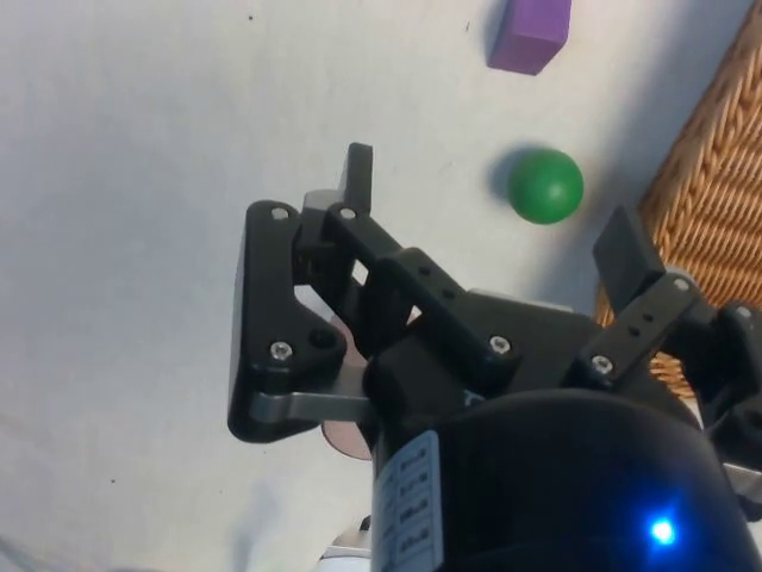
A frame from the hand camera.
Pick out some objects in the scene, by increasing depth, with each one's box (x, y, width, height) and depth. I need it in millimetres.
1. purple block: [488, 0, 84, 75]; 364 mm
2. green ball: [507, 149, 76, 75]; 409 mm
3. pink round object: [321, 317, 50, 143]; 436 mm
4. brown wicker basket: [639, 0, 123, 397]; 451 mm

